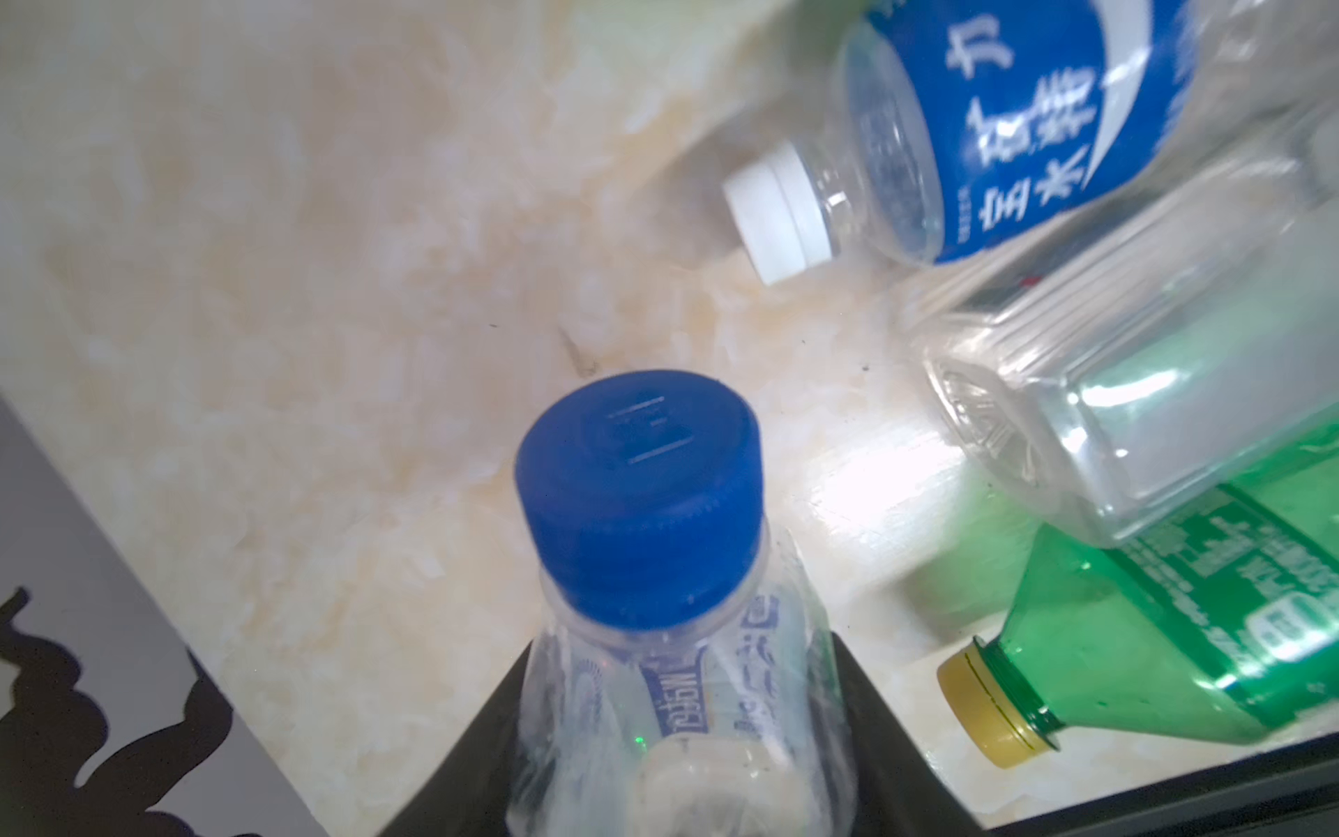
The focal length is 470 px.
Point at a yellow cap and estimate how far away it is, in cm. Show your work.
Pixel: (992, 722)
Endpoints: (964, 729), (1007, 698)
Size in pixels = sqrt((1007 - 964)**2 + (729 - 698)**2) = 53 px
Physical size ~ 1.6 cm
Depth = focal length * physical size / size in pixels = 470 * 1.6 / 53 = 14.2 cm
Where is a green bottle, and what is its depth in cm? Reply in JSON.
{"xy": [1174, 635], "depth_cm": 11.5}
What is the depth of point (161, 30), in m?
0.188
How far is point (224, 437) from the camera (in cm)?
22.6
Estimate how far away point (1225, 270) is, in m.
0.094
